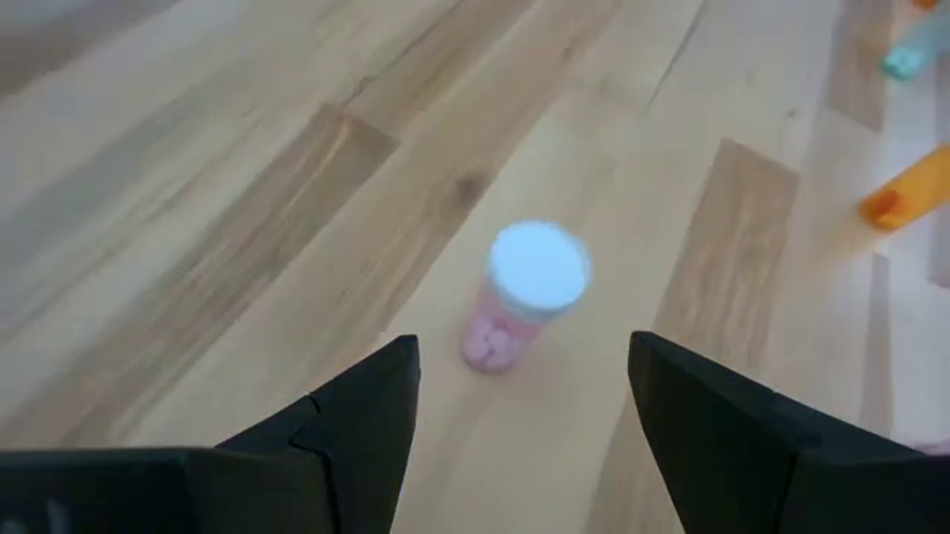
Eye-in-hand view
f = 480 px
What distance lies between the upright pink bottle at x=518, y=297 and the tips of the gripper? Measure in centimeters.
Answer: 1.6 centimeters
